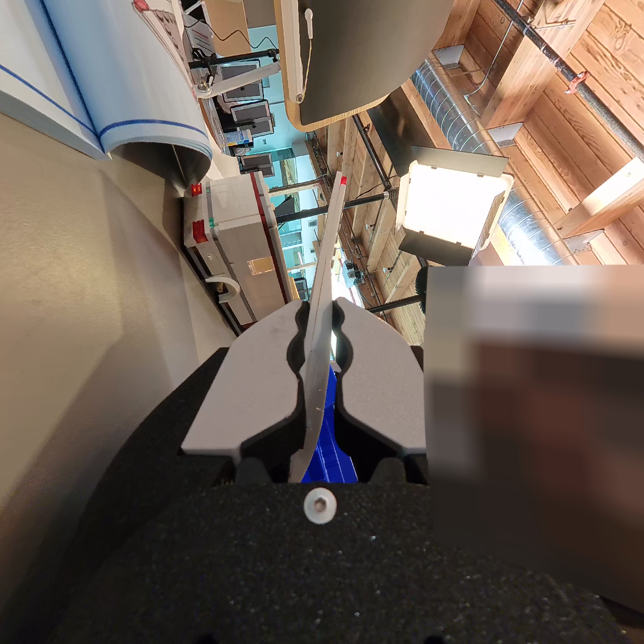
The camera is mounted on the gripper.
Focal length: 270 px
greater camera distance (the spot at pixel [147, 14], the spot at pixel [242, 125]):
The spot at pixel [242, 125].
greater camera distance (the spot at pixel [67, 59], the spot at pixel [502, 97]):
The spot at pixel [502, 97].
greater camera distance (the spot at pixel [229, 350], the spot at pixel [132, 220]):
The spot at pixel [132, 220].
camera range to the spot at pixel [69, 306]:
7.9 centimeters.
